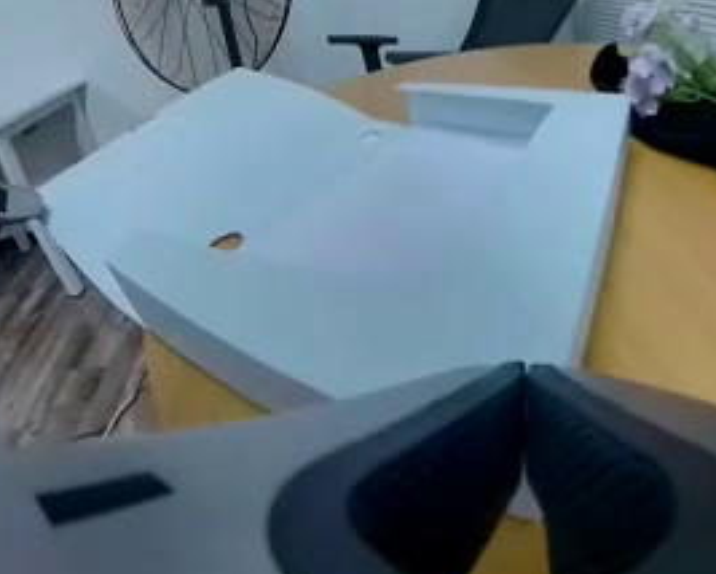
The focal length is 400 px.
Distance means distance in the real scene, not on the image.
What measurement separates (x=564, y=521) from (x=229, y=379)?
16.4cm

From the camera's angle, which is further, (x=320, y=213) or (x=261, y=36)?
(x=261, y=36)

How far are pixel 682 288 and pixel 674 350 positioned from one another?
4.6 cm

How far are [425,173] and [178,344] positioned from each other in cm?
21.1

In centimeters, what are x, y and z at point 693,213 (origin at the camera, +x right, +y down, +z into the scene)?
(23.2, -4.0, 21.5)

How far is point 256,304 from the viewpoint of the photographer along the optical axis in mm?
189

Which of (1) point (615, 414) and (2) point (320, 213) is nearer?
(1) point (615, 414)

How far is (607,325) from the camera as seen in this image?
185 millimetres

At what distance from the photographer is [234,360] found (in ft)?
0.63

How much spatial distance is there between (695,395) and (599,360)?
48 mm

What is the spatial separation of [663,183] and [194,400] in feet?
1.16

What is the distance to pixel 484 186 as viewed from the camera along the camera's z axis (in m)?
0.28

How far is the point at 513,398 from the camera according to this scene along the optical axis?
0.339 ft

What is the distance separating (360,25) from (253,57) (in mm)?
552

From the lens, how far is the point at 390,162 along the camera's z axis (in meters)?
0.36

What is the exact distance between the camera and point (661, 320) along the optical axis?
17.3 centimetres

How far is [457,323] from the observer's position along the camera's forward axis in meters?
0.15

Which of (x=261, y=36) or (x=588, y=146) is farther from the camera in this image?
(x=261, y=36)

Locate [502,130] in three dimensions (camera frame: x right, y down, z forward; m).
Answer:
(0.126, -0.141, 0.333)

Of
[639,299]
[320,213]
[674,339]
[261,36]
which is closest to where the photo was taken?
[674,339]

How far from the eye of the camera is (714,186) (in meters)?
0.23

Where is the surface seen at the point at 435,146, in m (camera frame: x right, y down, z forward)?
(0.067, -0.130, 0.360)

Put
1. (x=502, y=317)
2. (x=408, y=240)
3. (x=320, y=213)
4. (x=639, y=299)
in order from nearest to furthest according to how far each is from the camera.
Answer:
(x=502, y=317) < (x=639, y=299) < (x=408, y=240) < (x=320, y=213)
